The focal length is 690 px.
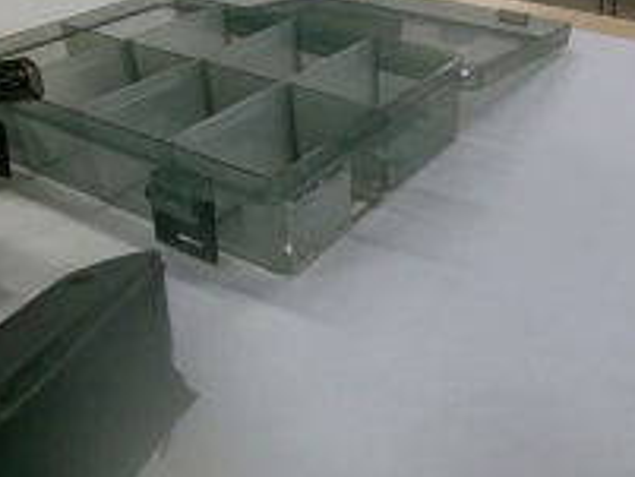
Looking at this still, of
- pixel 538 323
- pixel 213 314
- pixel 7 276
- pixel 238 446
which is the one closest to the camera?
pixel 238 446

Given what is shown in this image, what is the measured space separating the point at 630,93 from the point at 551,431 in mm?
235

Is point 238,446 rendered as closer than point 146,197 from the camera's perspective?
Yes

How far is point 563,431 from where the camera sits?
17.8cm

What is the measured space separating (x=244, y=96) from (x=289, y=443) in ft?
0.534

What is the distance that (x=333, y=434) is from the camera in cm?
18.8

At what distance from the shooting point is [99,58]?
0.329 meters

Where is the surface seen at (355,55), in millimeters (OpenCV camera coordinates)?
(18, -83, 311)

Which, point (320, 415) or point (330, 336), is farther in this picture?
point (330, 336)

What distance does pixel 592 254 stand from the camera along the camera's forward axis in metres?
0.237

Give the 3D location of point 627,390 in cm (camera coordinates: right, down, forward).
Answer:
(8.9, 4.4, 18.6)

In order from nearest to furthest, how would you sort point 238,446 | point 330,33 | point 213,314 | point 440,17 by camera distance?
point 238,446 < point 213,314 < point 330,33 < point 440,17

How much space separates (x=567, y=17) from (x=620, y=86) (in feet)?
0.622

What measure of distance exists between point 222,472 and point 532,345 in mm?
96

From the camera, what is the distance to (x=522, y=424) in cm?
18.1

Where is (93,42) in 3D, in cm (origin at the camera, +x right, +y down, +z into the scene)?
(-10.4, -9.3, 34.6)

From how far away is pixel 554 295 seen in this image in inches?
8.73

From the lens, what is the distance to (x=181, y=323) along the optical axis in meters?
0.231

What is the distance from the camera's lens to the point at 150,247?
0.266 meters

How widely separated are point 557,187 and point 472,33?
0.608ft

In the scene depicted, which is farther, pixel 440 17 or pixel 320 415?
pixel 440 17

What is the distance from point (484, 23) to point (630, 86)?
119mm

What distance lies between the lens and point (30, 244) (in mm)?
275
